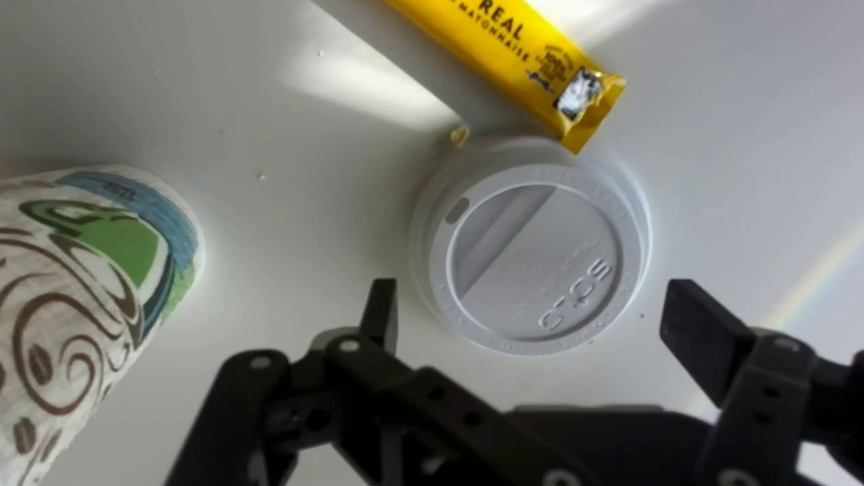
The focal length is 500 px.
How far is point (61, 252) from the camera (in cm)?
12.4
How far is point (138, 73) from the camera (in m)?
0.175
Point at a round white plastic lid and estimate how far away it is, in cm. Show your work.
Pixel: (540, 256)
Edges: (417, 200), (635, 294)
Apparent size = √((635 - 417)² + (294 - 200)²) = 237 px
Physical size ≈ 9.1 cm
Depth = focal length × physical size / apparent size = 500 × 9.1 / 237 = 19.2 cm
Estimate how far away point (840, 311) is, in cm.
19.9
